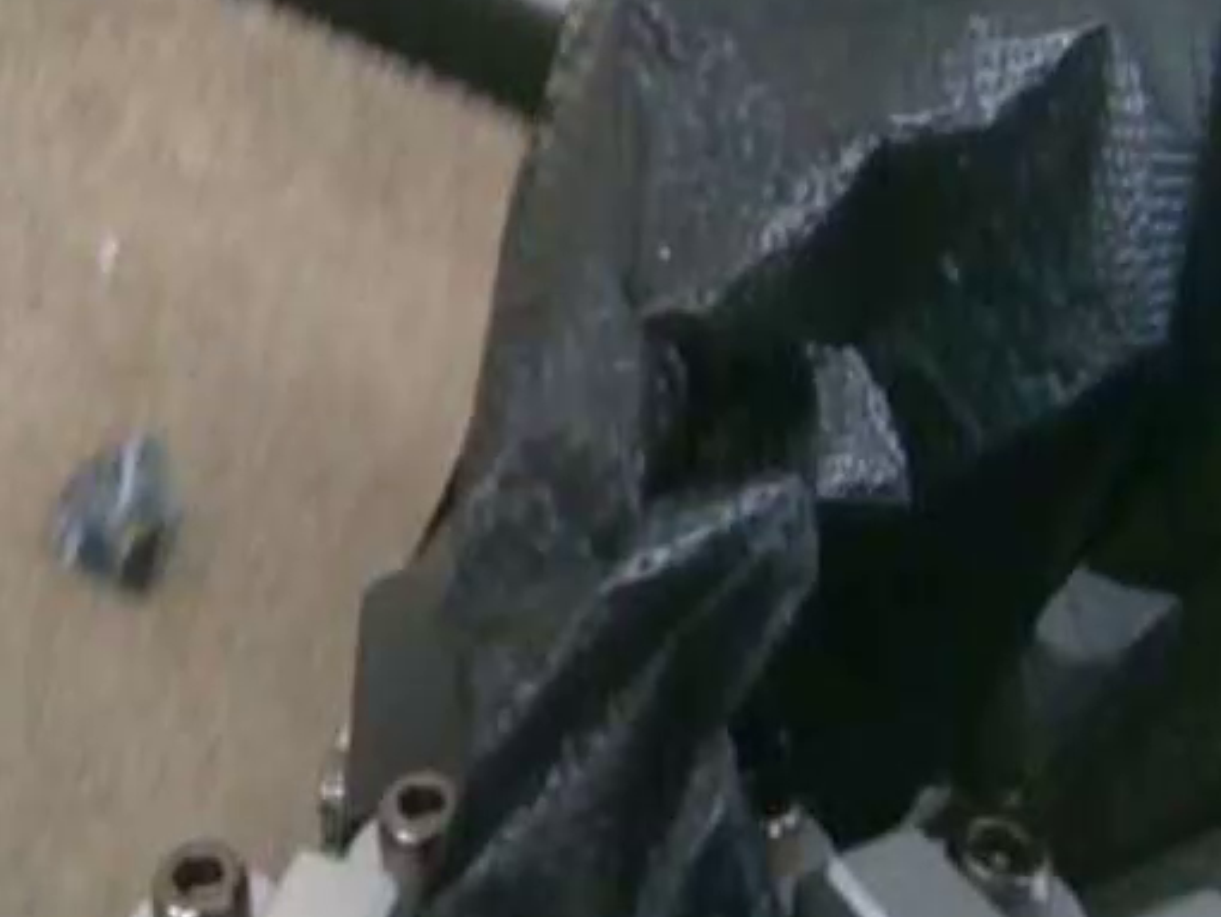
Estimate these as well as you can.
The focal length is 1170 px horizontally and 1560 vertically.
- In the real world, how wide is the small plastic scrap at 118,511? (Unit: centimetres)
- 3.7 cm
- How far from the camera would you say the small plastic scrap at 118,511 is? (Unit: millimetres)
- 395 mm
